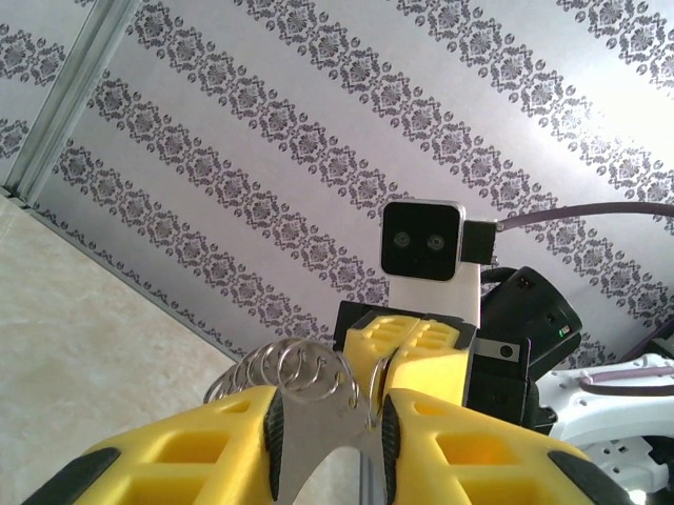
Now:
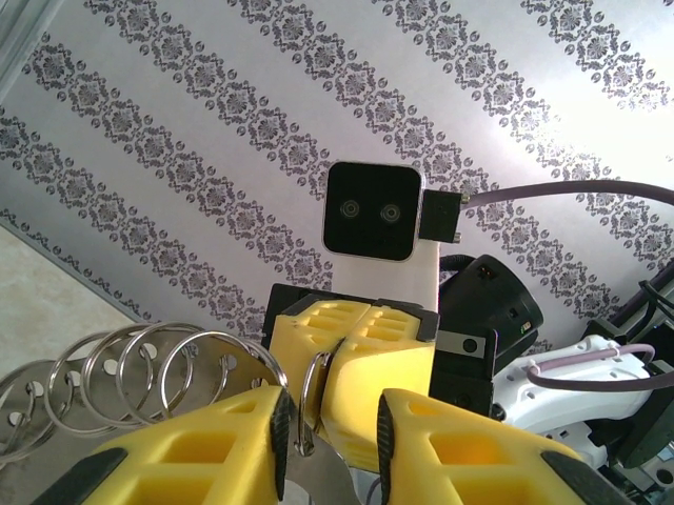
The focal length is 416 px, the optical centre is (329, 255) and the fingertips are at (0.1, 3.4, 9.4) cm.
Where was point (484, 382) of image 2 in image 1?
[519, 382]
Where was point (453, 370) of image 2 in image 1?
[491, 372]
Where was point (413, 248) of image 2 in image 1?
[455, 271]
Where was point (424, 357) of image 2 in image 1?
[459, 362]
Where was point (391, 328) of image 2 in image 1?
[435, 339]
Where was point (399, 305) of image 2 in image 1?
[444, 319]
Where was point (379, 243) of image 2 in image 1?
[427, 267]
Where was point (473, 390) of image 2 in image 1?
[508, 389]
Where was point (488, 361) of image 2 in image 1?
[522, 364]
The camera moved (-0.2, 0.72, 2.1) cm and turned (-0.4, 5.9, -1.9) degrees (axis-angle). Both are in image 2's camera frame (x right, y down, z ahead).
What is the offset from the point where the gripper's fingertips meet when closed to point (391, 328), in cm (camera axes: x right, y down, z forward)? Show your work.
Match in image 1: (435, 339)
Lens distortion: small
With the camera's turn undone = (435, 339) rotated by (0.4, -5.9, 1.9) degrees = (388, 337)
Parallax in y = 337 - 328 = 9 px, too small to triangulate
Estimated depth ≈ 13.9 cm
Right of the camera = (x - centre x) · depth / focal length = (391 - 329) · 13.9 / 416 = 2.1 cm
Down from the camera = (y - centre y) · depth / focal length = (328 - 255) · 13.9 / 416 = 2.4 cm
Offset = (right, down, depth) - fingertips = (2.1, 2.4, 13.9) - (0.1, 3.4, 9.4) = (2.0, -1.0, 4.5) cm
Is that point where the fingertips would close? no
